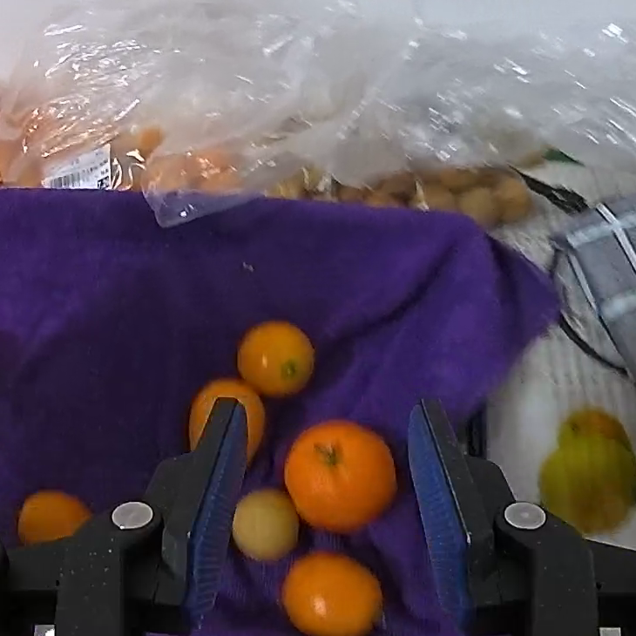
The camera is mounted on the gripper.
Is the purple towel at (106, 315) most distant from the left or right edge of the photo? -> Right.
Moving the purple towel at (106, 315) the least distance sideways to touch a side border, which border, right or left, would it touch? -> Left.
